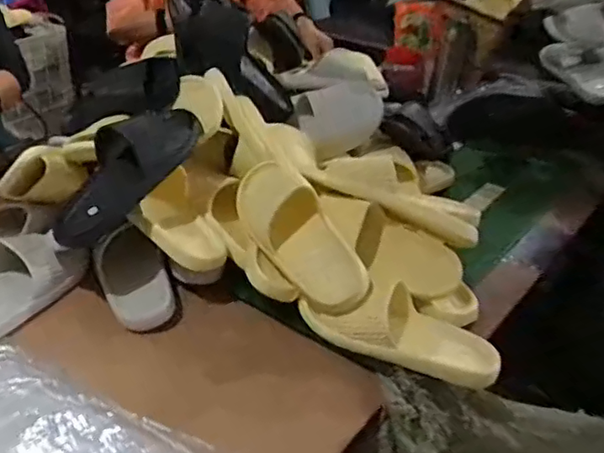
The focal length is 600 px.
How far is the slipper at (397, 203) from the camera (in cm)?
86.3
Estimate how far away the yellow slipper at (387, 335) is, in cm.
77.9
